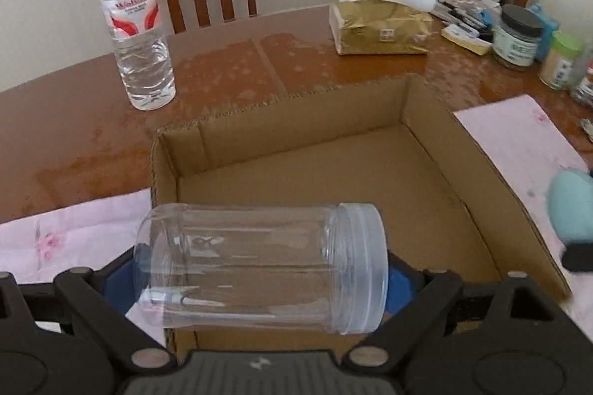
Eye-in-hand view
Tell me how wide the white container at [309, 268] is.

43 mm

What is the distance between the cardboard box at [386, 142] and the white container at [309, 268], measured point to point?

264 mm

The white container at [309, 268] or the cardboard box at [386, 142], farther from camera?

the cardboard box

